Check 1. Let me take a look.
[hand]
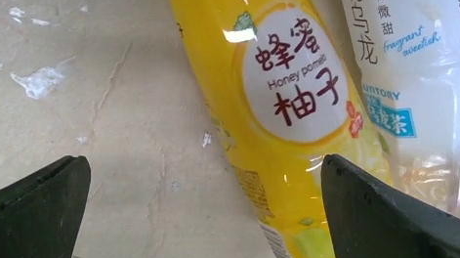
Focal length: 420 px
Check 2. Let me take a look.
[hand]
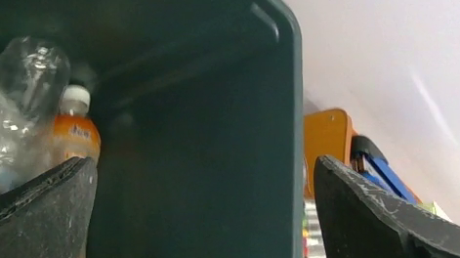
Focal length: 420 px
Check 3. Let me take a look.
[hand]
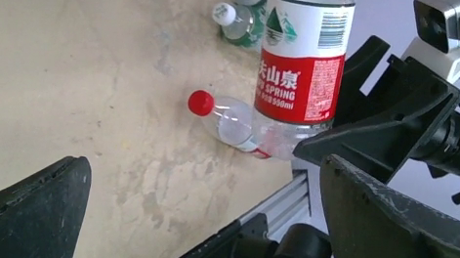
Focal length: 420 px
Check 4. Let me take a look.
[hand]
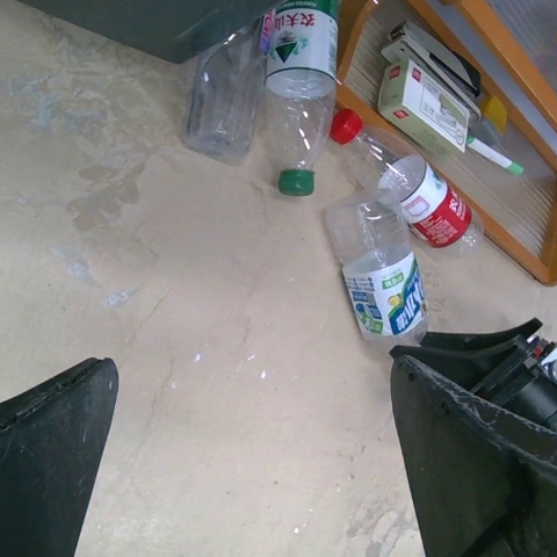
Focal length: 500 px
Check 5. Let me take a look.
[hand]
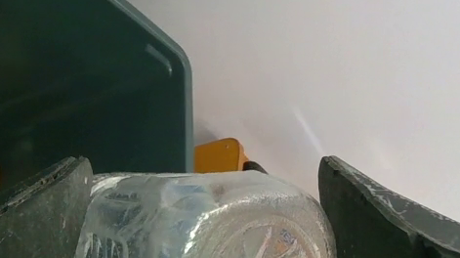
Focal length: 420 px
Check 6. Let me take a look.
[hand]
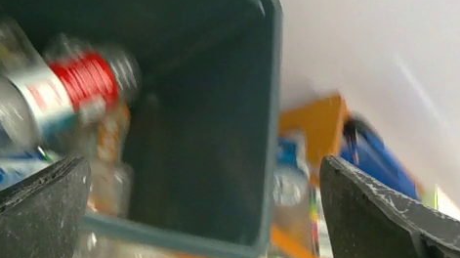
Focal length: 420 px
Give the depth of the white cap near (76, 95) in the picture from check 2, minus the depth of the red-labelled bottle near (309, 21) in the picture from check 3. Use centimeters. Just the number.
17.4
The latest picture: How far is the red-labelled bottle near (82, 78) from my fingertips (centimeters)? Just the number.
26.7
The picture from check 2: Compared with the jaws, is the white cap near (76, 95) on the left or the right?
left
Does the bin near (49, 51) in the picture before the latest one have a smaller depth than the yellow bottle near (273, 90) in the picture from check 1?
No.
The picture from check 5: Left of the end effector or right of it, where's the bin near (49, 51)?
left
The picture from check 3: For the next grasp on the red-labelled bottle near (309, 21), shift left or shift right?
right
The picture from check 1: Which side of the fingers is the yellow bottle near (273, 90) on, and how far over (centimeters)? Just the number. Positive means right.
2.6
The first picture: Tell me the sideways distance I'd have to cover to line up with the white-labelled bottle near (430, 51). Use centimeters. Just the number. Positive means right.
9.2
